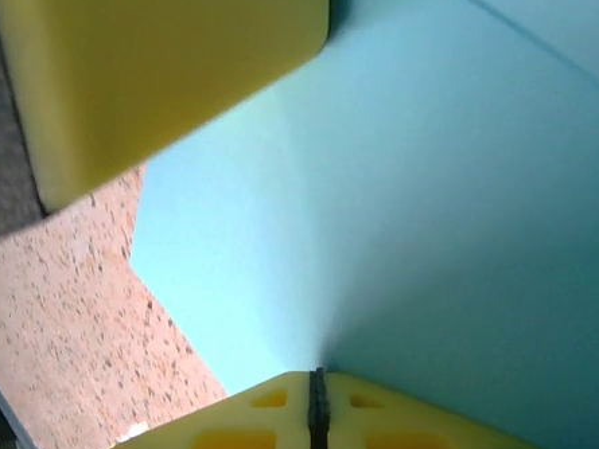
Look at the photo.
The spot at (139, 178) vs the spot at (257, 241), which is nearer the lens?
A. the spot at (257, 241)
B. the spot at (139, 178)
A
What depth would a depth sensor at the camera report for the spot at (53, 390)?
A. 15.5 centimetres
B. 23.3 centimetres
B
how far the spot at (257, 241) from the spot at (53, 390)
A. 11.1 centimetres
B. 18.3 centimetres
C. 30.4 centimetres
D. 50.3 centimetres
B
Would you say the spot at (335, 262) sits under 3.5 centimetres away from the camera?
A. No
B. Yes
A
